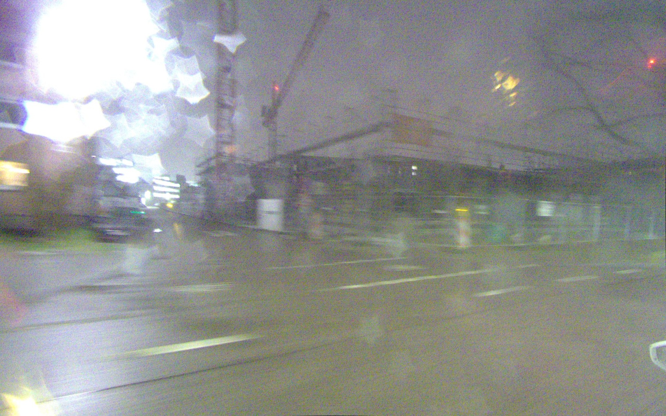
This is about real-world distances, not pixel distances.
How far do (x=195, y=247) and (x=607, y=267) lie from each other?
13241mm

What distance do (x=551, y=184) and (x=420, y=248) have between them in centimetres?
2820

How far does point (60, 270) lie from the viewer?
26.3 ft

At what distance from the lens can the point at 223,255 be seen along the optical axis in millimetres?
10589

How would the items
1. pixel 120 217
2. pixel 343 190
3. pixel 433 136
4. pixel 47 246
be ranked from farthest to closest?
pixel 343 190 > pixel 433 136 > pixel 120 217 > pixel 47 246

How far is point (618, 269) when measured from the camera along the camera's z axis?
9.36 metres

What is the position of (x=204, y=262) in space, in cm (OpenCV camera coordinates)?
(-359, 137, 932)

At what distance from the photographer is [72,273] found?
7.78 metres

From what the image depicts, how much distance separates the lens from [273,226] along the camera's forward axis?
65.3 feet

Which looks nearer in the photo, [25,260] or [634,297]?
[634,297]

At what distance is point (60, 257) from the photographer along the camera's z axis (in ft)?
32.2

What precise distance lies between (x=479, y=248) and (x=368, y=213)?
13299 millimetres

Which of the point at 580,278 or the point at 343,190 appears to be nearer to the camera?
the point at 580,278

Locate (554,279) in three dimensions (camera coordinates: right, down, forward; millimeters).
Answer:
(4885, 1487, 7630)

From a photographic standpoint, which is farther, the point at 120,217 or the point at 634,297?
the point at 120,217

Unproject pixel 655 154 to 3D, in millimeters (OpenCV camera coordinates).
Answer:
(13536, -2279, 14469)

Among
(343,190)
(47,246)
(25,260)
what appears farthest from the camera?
(343,190)

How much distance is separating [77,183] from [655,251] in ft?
81.9

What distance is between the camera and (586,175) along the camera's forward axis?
33.9 m

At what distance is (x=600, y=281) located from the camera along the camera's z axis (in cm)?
758

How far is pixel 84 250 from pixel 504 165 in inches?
1093

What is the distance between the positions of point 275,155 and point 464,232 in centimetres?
2772

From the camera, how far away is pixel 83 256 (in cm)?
1005
